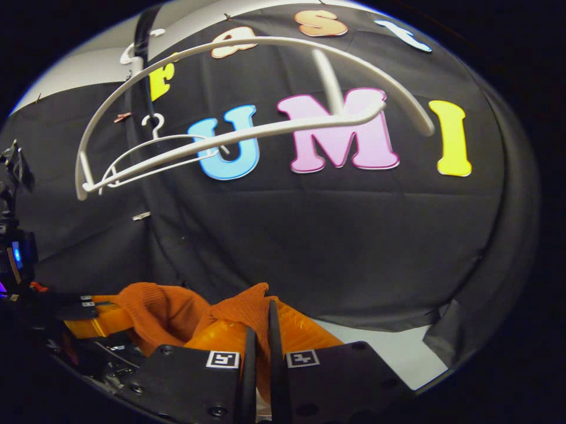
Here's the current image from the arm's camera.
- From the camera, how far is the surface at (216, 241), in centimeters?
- 86.5 cm.
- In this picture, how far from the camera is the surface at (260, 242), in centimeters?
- 77.3 cm.
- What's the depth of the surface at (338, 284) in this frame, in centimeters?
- 73.3 cm.
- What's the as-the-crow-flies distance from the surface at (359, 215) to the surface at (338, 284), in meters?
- 0.365 m.
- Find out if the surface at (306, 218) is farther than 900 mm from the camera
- No.
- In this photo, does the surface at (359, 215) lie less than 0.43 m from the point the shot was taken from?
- No.
